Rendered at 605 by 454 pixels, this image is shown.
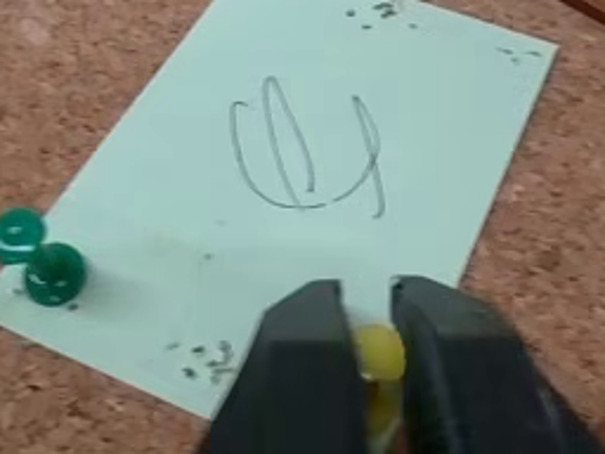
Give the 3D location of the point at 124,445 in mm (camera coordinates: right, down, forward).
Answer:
(-19, 23, 99)

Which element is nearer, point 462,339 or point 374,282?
point 462,339

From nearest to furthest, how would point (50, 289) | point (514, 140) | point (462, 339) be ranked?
point (462, 339) < point (50, 289) < point (514, 140)

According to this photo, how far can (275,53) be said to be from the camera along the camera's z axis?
0.450ft

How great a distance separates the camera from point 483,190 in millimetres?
124

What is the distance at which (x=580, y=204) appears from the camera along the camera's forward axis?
12.3cm

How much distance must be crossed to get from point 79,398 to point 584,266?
6.3 centimetres

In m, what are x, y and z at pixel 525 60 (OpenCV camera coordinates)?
(0.033, -0.025, 0.139)

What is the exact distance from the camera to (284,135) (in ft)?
0.418

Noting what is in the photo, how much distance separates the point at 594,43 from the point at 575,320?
0.168ft

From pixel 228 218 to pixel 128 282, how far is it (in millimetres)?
15

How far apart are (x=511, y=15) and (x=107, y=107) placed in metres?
0.064

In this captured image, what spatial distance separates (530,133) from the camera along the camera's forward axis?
131mm

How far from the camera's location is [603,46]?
0.469ft

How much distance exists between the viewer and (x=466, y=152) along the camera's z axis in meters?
0.127

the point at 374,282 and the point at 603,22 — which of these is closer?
the point at 374,282

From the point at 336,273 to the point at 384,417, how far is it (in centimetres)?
2.5

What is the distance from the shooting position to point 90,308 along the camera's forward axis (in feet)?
0.357

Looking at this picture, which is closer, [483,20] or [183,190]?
[183,190]

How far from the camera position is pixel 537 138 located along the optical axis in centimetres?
13.0

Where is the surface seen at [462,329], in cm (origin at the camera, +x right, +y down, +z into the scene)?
(1.4, 0.9, 8.6)

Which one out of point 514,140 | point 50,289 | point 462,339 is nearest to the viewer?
point 462,339
